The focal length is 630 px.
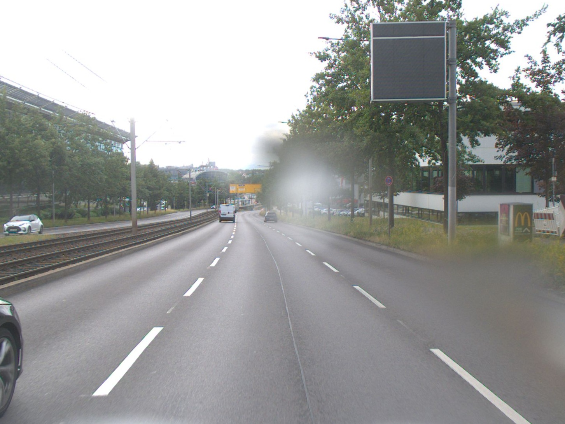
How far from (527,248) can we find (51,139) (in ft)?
200

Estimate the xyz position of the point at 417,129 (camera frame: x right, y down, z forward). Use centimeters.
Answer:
(600, -350, 2802)

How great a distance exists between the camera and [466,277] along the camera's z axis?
14.8 meters

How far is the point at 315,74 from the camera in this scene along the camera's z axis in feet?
102

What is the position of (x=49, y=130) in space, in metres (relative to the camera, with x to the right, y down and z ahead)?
(-24.75, -8.19, 66.42)

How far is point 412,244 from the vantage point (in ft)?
76.6

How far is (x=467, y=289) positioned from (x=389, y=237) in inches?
526

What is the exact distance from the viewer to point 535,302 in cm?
1087

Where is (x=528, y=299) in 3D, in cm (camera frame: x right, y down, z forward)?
(438, 148, 1120)

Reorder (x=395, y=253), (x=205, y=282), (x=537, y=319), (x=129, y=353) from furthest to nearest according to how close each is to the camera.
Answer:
(x=395, y=253)
(x=205, y=282)
(x=537, y=319)
(x=129, y=353)

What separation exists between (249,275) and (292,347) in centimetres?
752

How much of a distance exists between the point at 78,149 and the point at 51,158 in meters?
11.7

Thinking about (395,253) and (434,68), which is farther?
(395,253)

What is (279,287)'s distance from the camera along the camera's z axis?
12.6 meters

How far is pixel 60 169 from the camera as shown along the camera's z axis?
66801mm

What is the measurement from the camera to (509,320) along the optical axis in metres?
9.02

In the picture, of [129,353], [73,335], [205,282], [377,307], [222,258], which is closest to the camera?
[129,353]

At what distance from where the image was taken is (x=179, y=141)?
42.2m

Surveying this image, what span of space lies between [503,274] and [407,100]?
803 centimetres

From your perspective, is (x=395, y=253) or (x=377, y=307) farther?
(x=395, y=253)

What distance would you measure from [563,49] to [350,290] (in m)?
5.66

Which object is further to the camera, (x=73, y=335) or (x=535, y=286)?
(x=535, y=286)

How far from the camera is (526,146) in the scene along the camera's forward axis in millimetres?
32583
